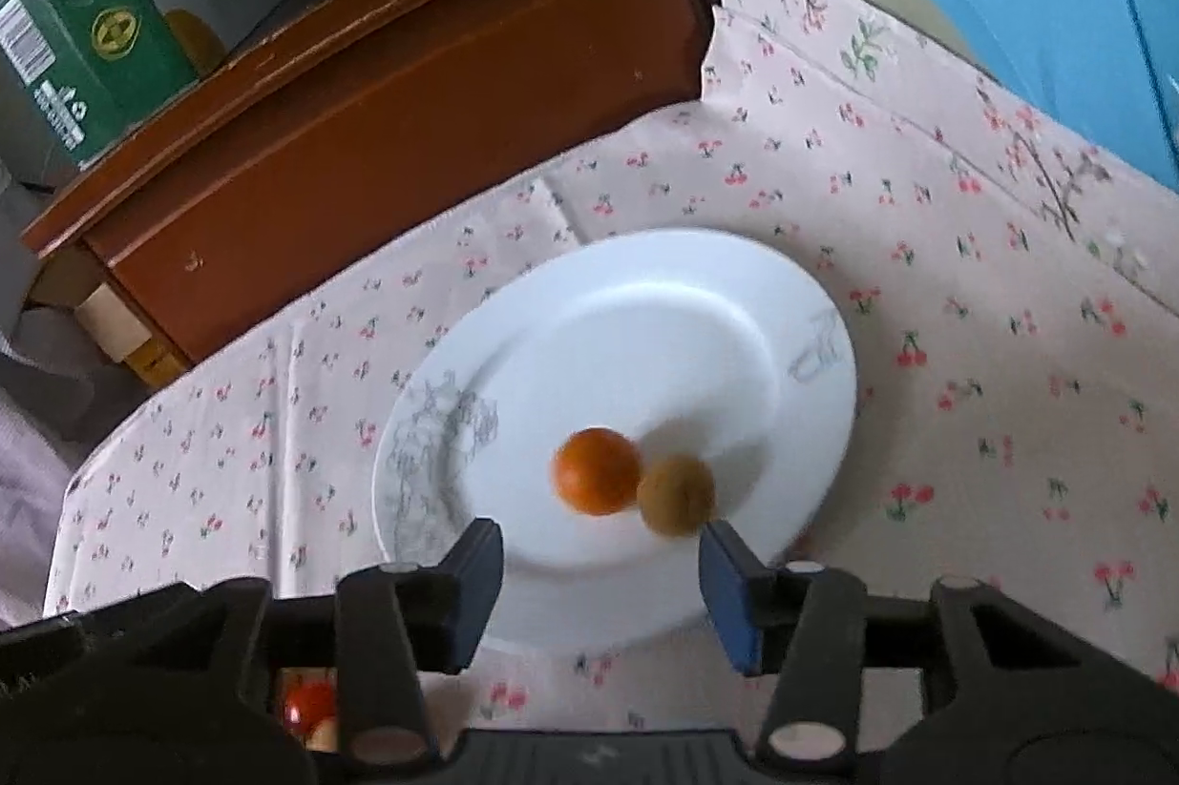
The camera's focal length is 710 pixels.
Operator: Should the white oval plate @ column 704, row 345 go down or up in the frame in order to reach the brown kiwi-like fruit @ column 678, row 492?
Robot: Down
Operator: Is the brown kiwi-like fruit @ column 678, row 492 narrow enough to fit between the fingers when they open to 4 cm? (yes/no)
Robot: Yes
